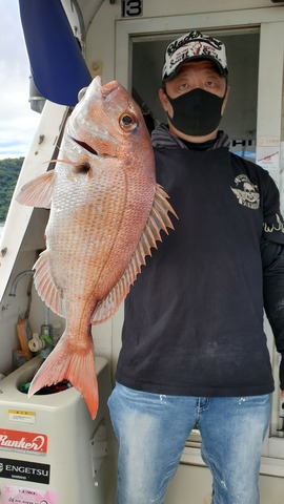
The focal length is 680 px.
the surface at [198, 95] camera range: 175 cm.
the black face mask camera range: 176 cm.
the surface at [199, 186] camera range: 178 cm.
